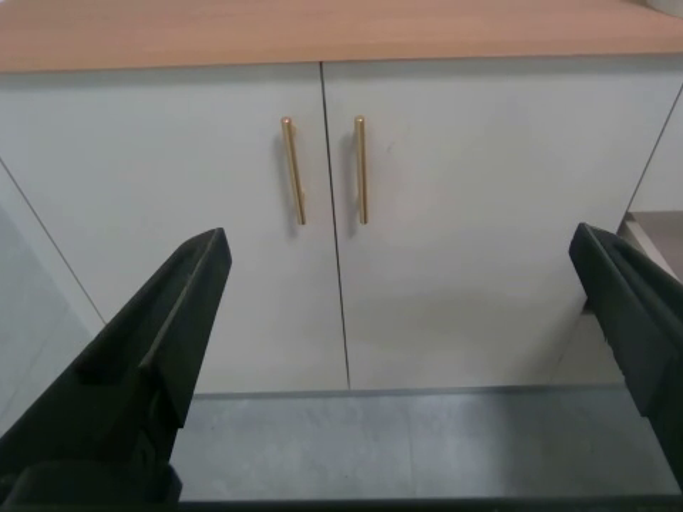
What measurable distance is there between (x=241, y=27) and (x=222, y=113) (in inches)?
3.70

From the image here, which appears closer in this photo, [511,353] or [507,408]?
[511,353]

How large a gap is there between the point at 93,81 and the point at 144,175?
120mm

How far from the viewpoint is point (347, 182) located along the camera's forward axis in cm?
59.7

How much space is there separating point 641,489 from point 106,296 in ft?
3.400

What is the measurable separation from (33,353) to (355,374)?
0.531 meters

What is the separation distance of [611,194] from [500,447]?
59.5 cm

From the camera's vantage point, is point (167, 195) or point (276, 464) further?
point (276, 464)

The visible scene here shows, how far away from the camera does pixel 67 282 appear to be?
0.715 meters

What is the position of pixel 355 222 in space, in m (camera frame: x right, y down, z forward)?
(0.020, -0.046, 0.642)

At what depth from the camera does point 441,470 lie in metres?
0.920

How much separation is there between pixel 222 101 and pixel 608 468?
97.8 cm

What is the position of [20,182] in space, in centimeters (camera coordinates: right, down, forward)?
(-40.1, -9.2, 59.6)

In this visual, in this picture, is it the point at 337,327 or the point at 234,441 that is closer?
the point at 337,327

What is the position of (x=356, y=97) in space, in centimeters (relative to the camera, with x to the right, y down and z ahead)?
(1.7, -17.6, 51.3)

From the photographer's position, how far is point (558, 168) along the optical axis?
0.575 meters

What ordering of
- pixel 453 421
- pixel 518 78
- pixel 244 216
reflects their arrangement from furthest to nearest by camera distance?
pixel 453 421 → pixel 244 216 → pixel 518 78

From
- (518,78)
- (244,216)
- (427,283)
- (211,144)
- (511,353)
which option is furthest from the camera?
(511,353)

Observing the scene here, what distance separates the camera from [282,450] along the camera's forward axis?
38.35 inches

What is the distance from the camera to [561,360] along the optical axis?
2.843ft

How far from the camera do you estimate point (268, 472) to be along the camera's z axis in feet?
3.094

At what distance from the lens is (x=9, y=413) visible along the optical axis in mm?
631

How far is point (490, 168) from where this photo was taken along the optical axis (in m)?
0.576
